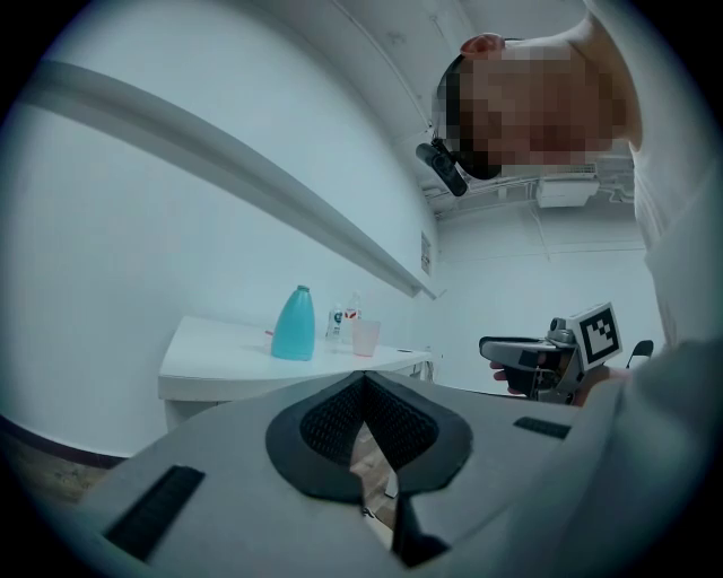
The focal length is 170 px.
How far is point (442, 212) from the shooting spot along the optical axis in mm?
2845

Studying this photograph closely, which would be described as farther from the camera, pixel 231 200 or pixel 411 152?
pixel 411 152

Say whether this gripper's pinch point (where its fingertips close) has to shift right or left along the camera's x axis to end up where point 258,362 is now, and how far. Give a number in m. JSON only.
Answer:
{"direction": "left", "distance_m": 0.158}

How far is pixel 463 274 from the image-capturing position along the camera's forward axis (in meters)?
2.50

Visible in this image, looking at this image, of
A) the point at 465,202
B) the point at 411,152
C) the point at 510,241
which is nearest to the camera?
the point at 411,152

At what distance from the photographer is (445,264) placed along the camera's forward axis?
273.4 centimetres

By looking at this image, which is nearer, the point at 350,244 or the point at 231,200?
the point at 231,200

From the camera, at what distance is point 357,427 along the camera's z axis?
9.1 cm

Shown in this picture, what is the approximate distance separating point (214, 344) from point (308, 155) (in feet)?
3.35

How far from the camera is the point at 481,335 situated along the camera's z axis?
2103mm

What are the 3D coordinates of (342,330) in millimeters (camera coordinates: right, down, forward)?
(-101, 235, 931)

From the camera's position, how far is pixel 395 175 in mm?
1680

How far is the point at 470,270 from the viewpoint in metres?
2.46

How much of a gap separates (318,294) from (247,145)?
0.86m

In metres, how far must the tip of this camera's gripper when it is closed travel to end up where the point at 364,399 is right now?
0.02

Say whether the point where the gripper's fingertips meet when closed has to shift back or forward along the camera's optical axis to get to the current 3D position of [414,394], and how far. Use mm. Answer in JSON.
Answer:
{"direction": "back", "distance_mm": 34}

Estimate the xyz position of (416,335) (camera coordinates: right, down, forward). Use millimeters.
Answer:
(729, 632, 2149)

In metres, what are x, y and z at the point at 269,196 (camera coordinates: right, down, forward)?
(-0.488, -0.488, 0.785)

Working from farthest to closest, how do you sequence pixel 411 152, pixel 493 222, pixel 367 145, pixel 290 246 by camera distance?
pixel 493 222 → pixel 411 152 → pixel 367 145 → pixel 290 246

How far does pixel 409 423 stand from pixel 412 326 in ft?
7.16

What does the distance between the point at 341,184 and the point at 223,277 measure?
87.2 cm

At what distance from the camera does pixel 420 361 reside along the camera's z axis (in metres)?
0.59

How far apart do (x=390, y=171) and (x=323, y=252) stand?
124.4 centimetres

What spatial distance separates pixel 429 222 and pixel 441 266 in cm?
77.1

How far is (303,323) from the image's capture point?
0.998ft

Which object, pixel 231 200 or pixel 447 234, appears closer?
pixel 231 200

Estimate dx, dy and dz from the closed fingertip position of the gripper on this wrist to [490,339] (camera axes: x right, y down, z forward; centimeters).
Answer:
(16.4, 1.5, 8.0)
